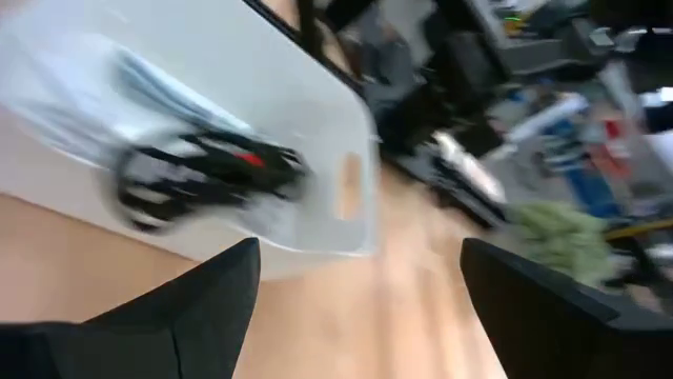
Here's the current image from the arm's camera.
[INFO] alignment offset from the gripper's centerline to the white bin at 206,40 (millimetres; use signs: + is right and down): -92, -70
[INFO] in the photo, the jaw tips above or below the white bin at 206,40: below
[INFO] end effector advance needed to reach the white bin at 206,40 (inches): 5.4
